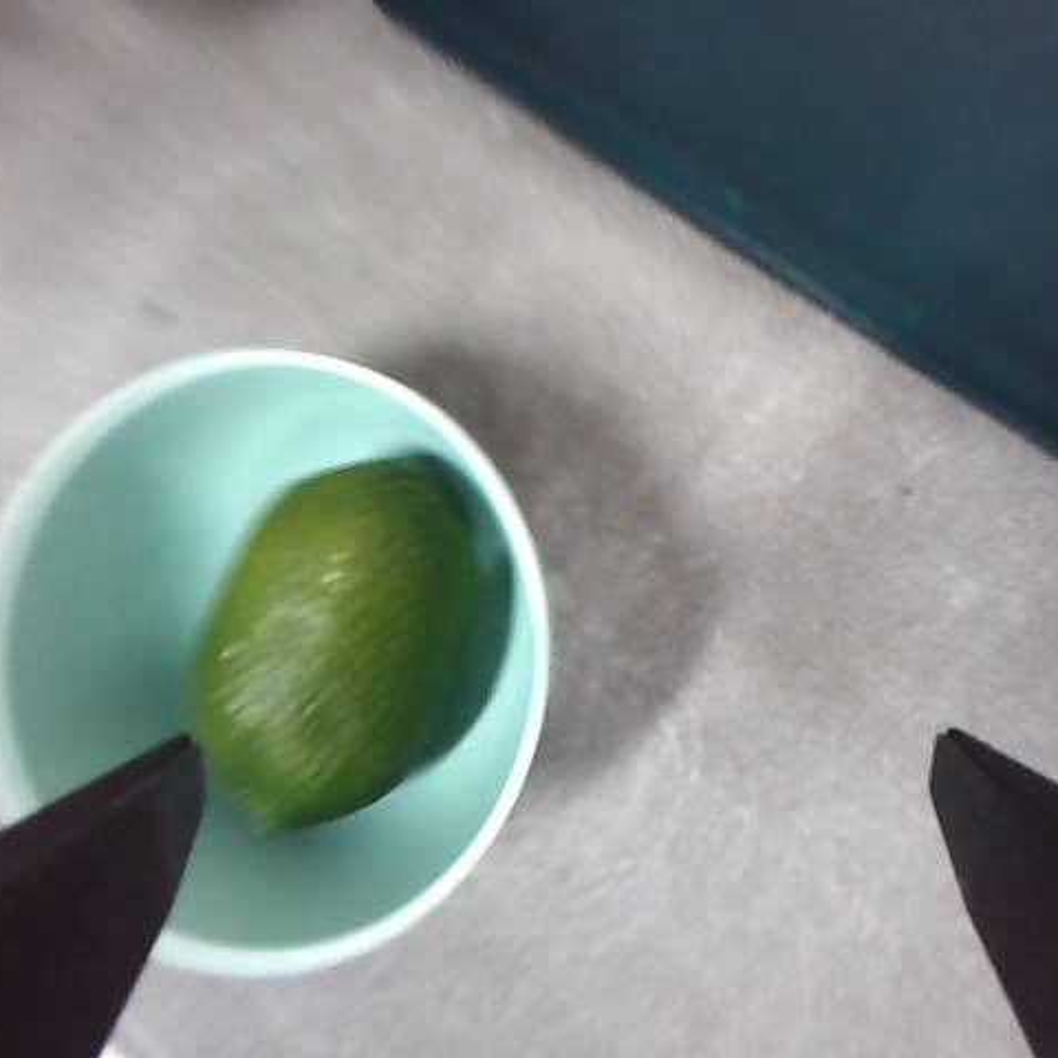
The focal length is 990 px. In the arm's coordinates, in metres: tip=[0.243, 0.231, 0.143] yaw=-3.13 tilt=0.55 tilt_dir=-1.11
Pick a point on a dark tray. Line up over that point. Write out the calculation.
Dark tray: at (1006, 186)
Where the gripper would land: (690, 708)
Gap right in the image: about 0.071 m
Gap up in the image: about 0.117 m
Image right, in the arm's axes = (cos(yaw), sin(yaw)) = (cos(-3.13), sin(-3.13)) = (-1.000, -0.012)
Image up, in the arm's axes = (-sin(yaw), cos(yaw)) = (0.012, -1.000)
Move = gap right * image right + gap up * image up = 0.071 * (-1.000, -0.012) + 0.117 * (0.012, -1.000) = (-0.070, -0.118) m
Target = tip + move = (0.243, 0.231) + (-0.070, -0.118) = (0.173, 0.113) m
Length of the move = sqrt((-0.070)^2 + (-0.118)^2) = 0.137 m
Lined up already (within 0.02 m)? 0.137 >= 0.02, so no
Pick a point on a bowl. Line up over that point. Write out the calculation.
Bowl: at (120, 534)
Where the gripper would land: (690, 708)
Gap right in the image: about -0.122 m
Gap up in the image: about 0.037 m
Image right, in the arm's axes = (cos(yaw), sin(yaw)) = (cos(-3.13), sin(-3.13)) = (-1.000, -0.012)
Image up, in the arm's axes = (-sin(yaw), cos(yaw)) = (0.012, -1.000)
Move = gap right * image right + gap up * image up = -0.122 * (-1.000, -0.012) + 0.037 * (0.012, -1.000) = (0.122, -0.036) m
Target = tip + move = (0.243, 0.231) + (0.122, -0.036) = (0.365, 0.195) m
Length of the move = sqrt(0.122^2 + (-0.036)^2) = 0.127 m
Lined up already (within 0.02 m)? 0.127 >= 0.02, so no
